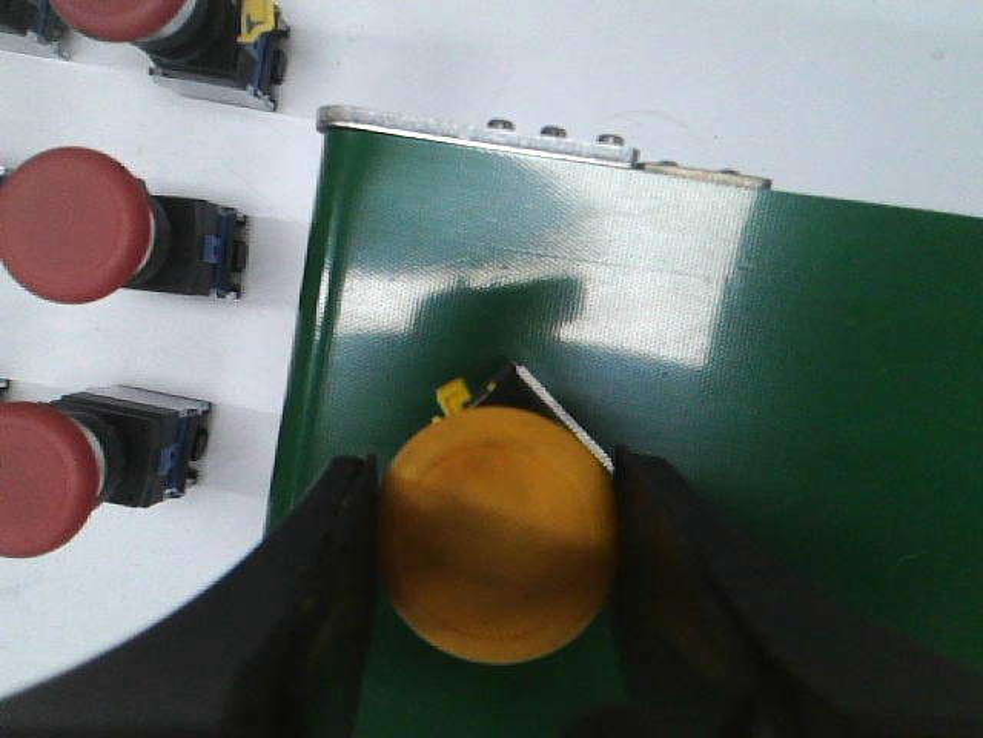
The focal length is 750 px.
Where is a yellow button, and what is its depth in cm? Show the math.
Location: (496, 518)
Edges: (497, 408), (497, 663)
Size in the image = 663 - 408 = 255 px
Real size ≈ 3.8 cm
Depth = focal length · real size / size in the image = 750 · 3.8 / 255 = 11.2 cm
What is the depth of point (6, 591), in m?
0.262
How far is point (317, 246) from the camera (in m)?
0.190
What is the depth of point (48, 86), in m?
0.260
